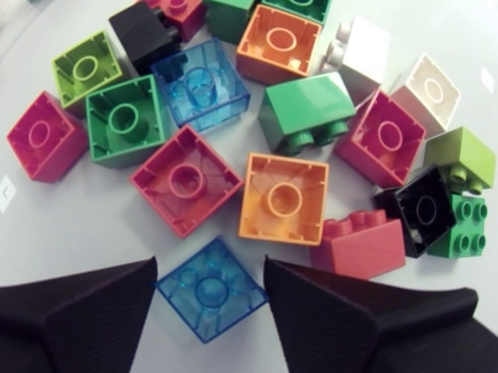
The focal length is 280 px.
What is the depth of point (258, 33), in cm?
11.5
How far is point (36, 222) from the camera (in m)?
0.13
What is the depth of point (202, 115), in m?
0.10
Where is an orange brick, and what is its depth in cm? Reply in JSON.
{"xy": [286, 188], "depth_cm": 10.4}
